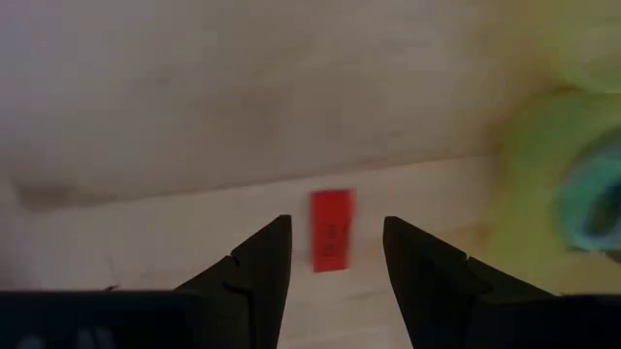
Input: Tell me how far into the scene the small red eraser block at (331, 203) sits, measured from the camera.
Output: 6.1 inches
